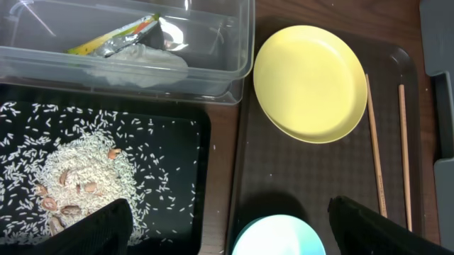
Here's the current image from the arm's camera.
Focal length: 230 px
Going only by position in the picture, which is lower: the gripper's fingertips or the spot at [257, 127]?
the gripper's fingertips

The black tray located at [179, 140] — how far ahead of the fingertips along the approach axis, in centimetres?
20.3

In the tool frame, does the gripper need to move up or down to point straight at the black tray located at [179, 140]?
down

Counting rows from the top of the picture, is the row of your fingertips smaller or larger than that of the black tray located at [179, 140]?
larger

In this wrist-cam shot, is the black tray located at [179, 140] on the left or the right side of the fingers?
left

